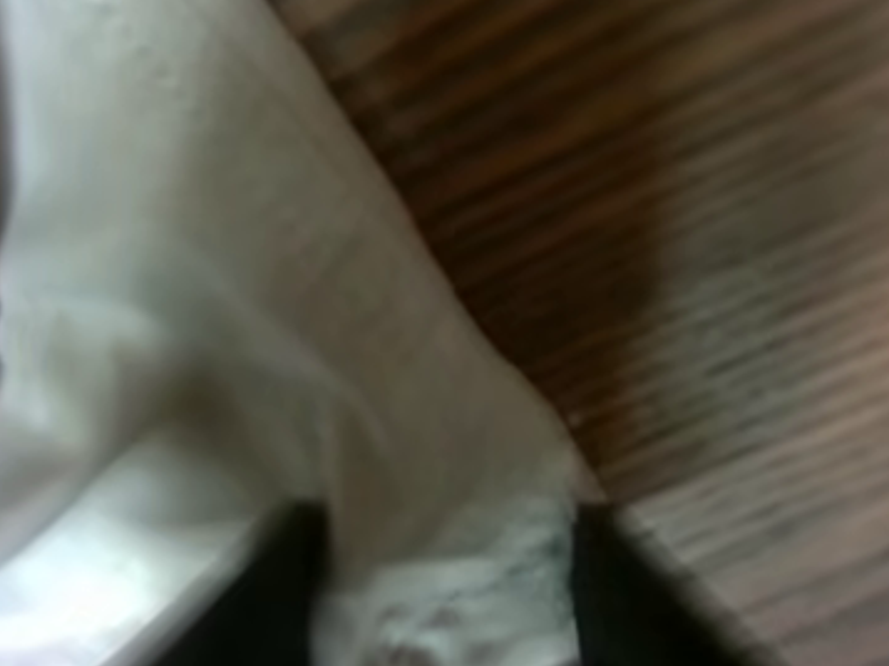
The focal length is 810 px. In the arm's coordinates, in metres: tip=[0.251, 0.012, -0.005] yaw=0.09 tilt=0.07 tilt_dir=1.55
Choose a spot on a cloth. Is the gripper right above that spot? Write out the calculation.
Cloth: at (65, 326)
Spot straight below the gripper: (445, 545)
Gap right in the picture ≈ -0.041 m
Gap up in the picture ≈ 0.027 m
Picture right, in the arm's axes = (cos(yaw), sin(yaw)) = (cos(0.09), sin(0.09)) = (0.996, 0.090)
Picture up, in the arm's axes = (-sin(yaw), cos(yaw)) = (-0.090, 0.996)
Move = gap right × picture right + gap up × picture up = -0.041 × (0.996, 0.090) + 0.027 × (-0.090, 0.996) = (-0.043, 0.023) m
Target = tip + move = (0.251, 0.012) + (-0.043, 0.023) = (0.208, 0.035) m
Distance to move = √((-0.043)² + 0.023²) = 0.049 m
Lined up (within 0.02 m)? 0.049 ≥ 0.02, so no
